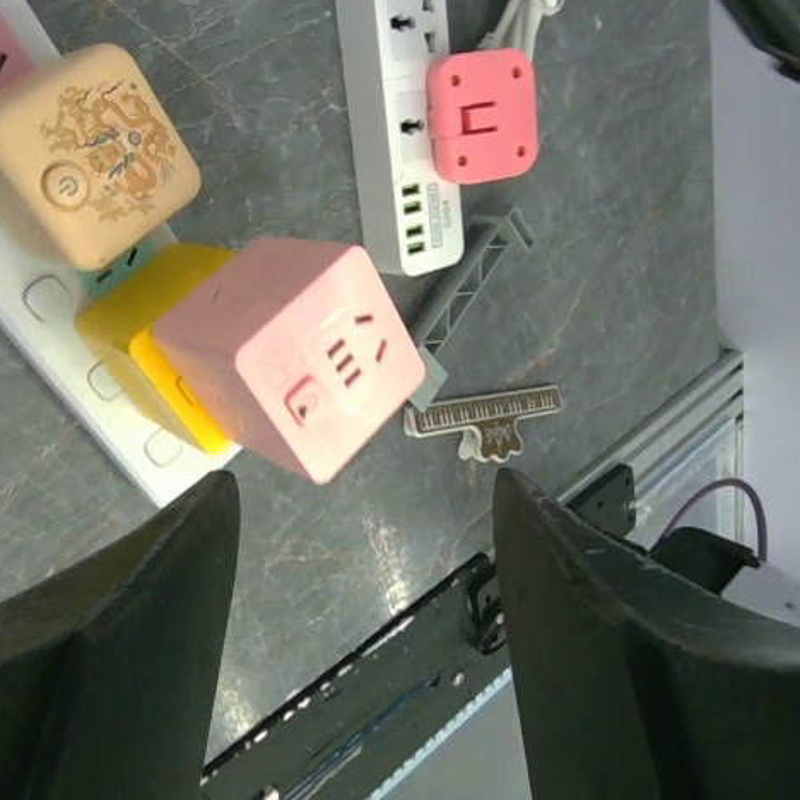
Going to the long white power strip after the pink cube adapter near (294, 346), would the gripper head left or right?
Left
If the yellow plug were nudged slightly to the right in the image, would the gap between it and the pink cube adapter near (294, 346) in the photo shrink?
Yes
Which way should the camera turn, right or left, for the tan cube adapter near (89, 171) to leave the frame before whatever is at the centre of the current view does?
Right
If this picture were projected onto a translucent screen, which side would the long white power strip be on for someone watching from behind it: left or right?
Right
